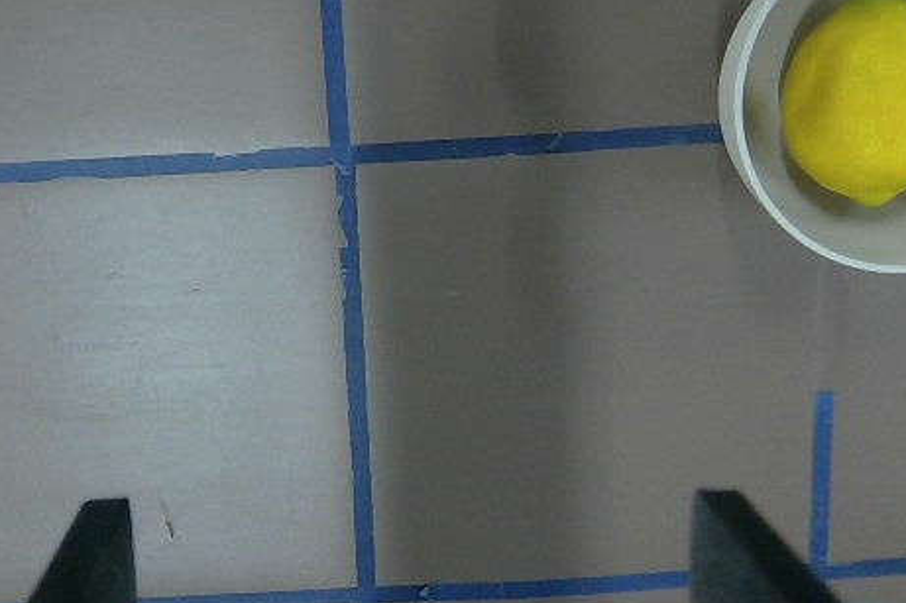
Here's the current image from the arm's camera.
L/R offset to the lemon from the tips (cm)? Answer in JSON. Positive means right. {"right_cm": 21.3}
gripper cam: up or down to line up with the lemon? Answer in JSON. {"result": "up"}
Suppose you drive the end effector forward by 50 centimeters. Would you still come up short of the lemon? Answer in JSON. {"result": false}
